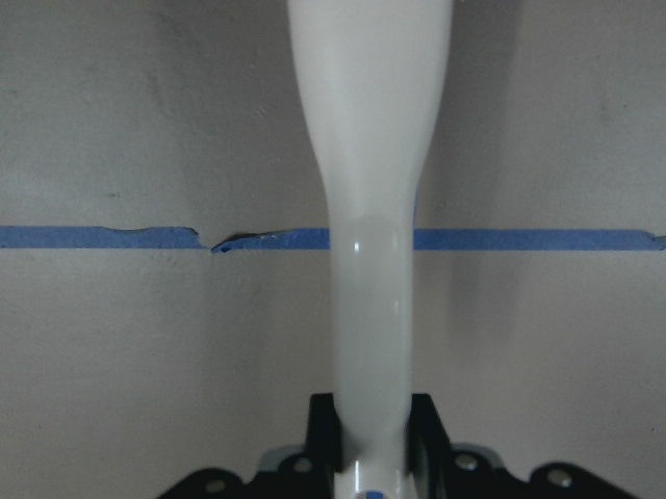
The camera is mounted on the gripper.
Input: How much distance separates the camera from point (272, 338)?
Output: approx. 22 cm
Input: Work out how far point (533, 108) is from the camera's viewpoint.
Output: approx. 18 cm
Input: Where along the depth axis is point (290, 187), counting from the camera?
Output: approx. 19 cm
